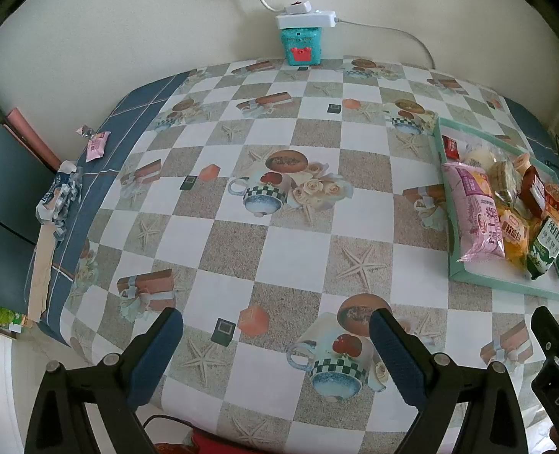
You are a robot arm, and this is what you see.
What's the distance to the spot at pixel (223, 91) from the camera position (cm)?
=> 40.9 centimeters
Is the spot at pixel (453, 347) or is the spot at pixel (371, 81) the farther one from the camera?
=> The spot at pixel (371, 81)
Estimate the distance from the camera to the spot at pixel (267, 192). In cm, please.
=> 27.0 centimeters
